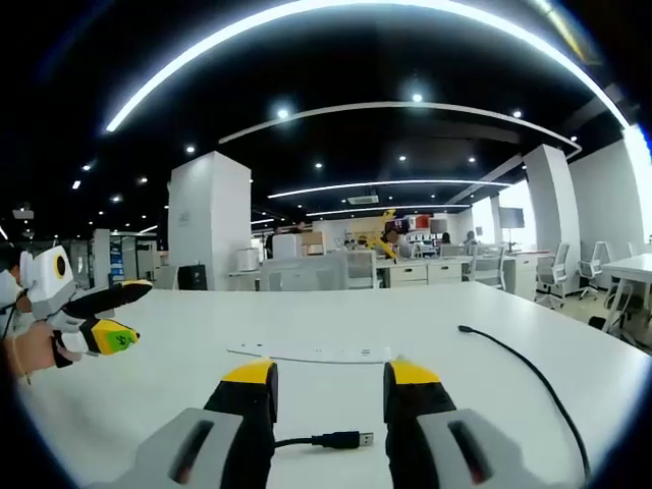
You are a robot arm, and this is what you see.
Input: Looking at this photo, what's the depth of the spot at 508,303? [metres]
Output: Around 0.459 m.
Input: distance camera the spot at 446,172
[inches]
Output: About 178.4 in.
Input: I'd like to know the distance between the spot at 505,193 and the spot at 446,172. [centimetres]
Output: I get 232.7 cm.
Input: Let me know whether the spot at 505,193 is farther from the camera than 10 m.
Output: no
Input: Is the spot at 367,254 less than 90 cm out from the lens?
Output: no
